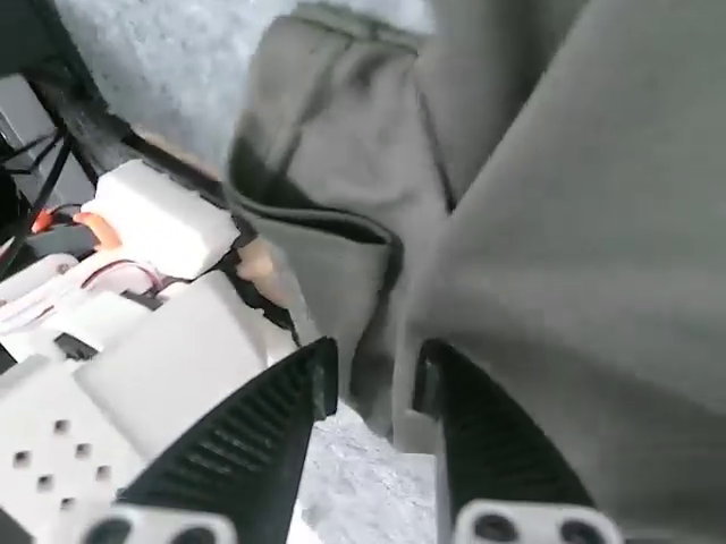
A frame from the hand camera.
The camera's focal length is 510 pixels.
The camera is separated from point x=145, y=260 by 8.8 in.
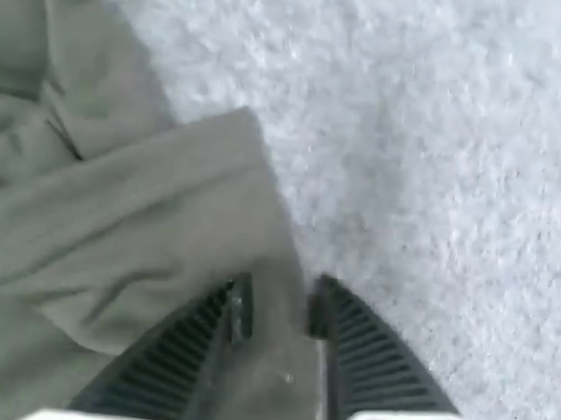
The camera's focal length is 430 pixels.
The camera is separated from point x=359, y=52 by 5.9 in.
